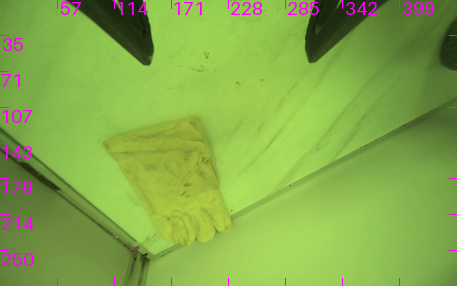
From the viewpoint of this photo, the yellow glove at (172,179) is 26.6cm away.
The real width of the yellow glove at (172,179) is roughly 13.5cm.
